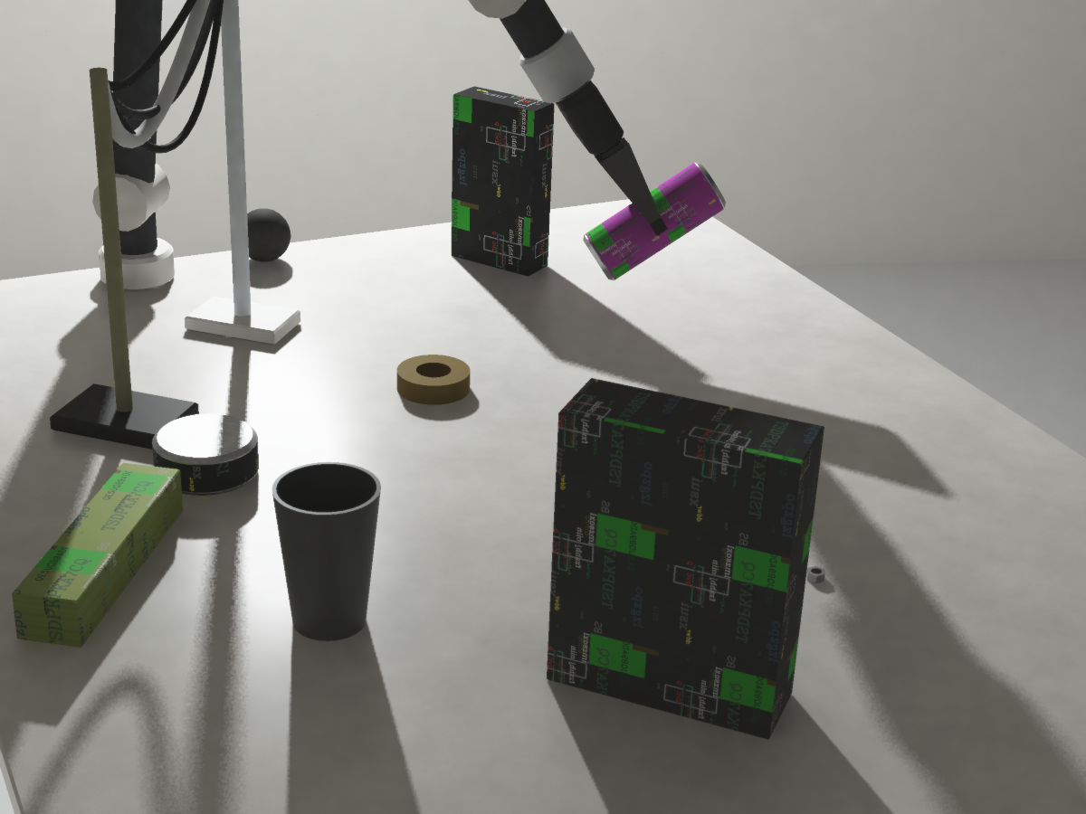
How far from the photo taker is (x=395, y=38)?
4.05 metres

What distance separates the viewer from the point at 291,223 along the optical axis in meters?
4.21

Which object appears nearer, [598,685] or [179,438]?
[598,685]

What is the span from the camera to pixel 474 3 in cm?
154.0

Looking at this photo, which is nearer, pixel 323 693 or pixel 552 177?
pixel 323 693

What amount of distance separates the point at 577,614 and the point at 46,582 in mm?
372

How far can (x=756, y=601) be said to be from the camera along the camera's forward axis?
1.10 m

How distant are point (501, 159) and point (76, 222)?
2556mm

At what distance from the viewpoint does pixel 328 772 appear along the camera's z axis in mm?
1097

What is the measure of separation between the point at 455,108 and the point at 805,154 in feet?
8.64

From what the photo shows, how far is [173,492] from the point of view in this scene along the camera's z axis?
4.445ft

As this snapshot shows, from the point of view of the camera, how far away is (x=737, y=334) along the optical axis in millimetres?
1734

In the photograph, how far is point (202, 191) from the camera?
414.1 cm

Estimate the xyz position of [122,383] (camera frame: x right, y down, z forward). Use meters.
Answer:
(-0.359, -0.020, 1.488)

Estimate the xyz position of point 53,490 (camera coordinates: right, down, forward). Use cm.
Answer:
(-39.4, 6.7, 140.4)

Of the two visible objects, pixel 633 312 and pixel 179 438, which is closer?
pixel 179 438

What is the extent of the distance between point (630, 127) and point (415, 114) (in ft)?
1.71
